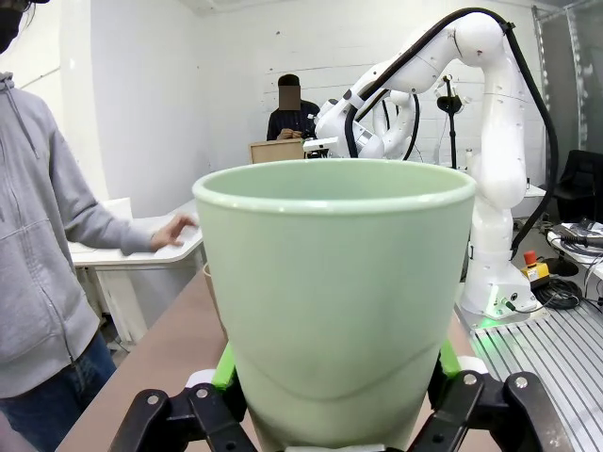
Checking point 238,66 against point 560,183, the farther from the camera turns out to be point 238,66.
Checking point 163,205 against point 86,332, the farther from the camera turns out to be point 163,205.
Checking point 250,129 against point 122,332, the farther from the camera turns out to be point 250,129.
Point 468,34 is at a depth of 1.7ft.
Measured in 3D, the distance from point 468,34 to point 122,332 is 8.0ft.
